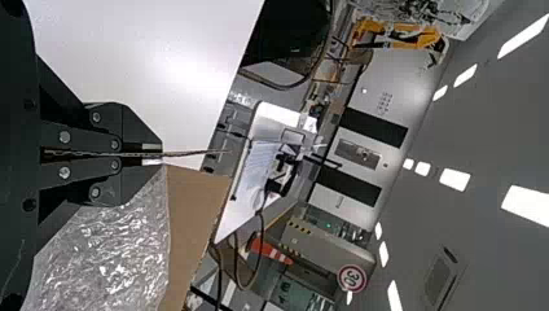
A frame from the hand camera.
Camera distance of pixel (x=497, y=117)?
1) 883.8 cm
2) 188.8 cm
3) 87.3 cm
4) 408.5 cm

4) 408.5 cm

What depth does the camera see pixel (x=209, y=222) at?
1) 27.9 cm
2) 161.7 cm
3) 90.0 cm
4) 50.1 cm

1) 27.9 cm

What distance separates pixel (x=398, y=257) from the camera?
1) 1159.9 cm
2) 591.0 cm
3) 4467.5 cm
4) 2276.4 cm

2) 591.0 cm

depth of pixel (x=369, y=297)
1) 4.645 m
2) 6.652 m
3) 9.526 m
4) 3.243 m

2) 6.652 m

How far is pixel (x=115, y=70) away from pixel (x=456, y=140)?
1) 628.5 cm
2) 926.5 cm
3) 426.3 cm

1) 628.5 cm

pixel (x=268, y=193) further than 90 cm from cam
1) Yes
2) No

1) Yes

